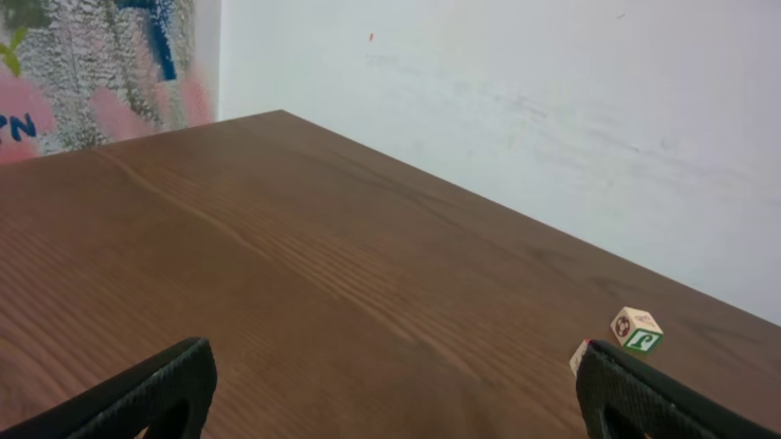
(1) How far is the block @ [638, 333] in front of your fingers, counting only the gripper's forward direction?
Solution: 22.9cm
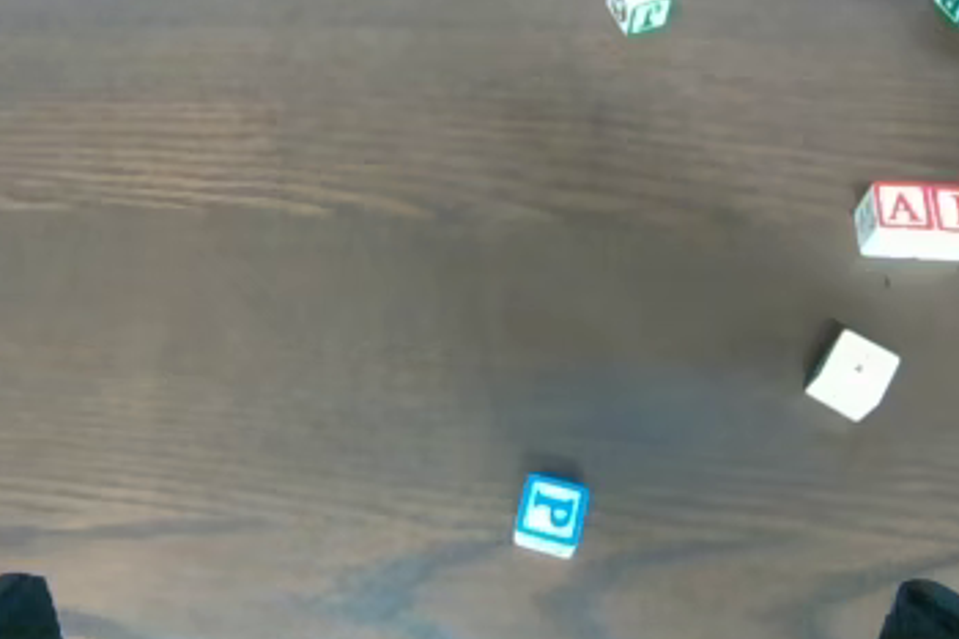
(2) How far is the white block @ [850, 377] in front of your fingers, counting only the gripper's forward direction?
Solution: 31.2cm
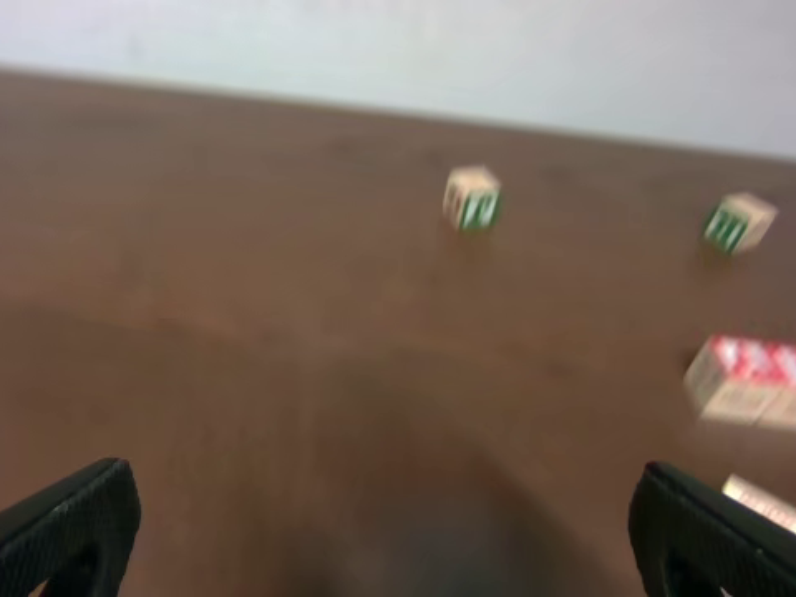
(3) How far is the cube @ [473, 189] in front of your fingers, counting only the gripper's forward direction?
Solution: 31.3cm
